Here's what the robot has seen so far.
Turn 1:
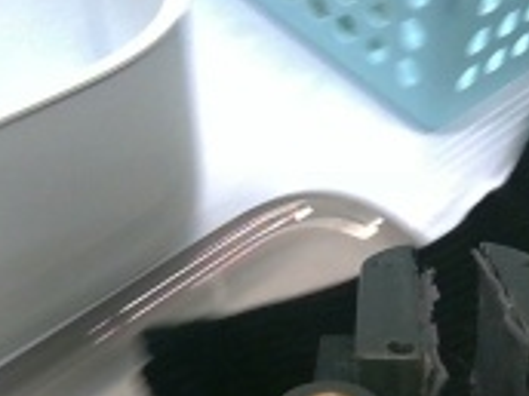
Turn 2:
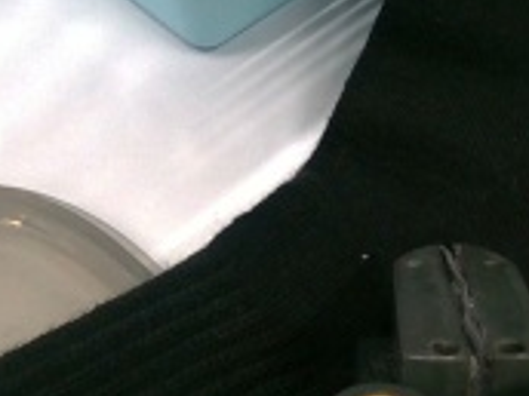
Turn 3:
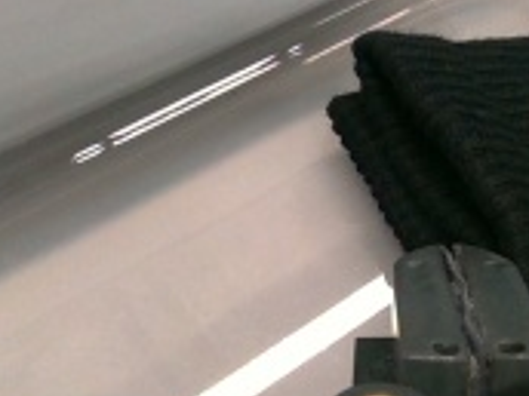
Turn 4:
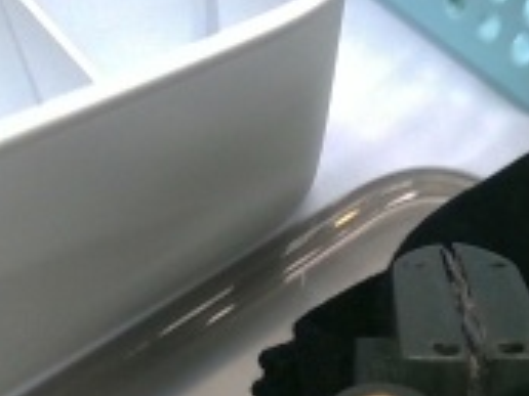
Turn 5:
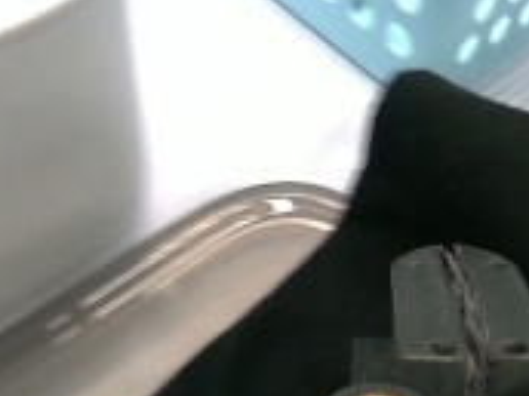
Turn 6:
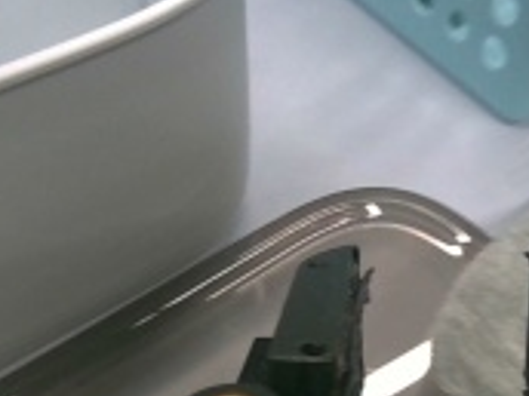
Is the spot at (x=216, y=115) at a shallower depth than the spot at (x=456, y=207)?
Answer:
Yes.
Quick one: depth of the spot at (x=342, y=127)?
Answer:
~0.202 m.
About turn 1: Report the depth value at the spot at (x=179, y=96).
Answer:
~0.167 m.
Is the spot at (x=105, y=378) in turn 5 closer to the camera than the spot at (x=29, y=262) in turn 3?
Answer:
No.
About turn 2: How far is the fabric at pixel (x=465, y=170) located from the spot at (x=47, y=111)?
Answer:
~0.082 m.
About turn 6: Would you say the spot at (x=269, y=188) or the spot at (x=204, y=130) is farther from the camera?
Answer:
The spot at (x=269, y=188).
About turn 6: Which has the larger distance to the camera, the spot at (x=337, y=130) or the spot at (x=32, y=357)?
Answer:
The spot at (x=337, y=130).
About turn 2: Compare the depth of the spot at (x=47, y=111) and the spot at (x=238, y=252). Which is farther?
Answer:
The spot at (x=47, y=111).
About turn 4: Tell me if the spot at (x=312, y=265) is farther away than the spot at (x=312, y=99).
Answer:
Yes.
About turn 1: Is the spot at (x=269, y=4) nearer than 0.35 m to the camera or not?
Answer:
Yes.
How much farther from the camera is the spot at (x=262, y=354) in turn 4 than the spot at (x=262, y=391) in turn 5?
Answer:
0.038 m.
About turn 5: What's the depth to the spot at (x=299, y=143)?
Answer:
~0.196 m.
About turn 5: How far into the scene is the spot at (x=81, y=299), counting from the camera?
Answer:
~0.159 m.
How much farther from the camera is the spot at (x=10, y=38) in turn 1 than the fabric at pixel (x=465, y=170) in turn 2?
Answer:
0.099 m.
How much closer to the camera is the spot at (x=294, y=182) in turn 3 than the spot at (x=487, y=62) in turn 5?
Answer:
0.068 m.
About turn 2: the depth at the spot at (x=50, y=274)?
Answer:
~0.118 m.
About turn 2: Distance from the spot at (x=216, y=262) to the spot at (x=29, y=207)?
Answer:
~0.041 m.
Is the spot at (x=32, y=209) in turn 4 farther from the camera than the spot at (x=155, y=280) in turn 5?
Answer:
No.
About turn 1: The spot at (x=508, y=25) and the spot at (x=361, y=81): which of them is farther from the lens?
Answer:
The spot at (x=361, y=81).
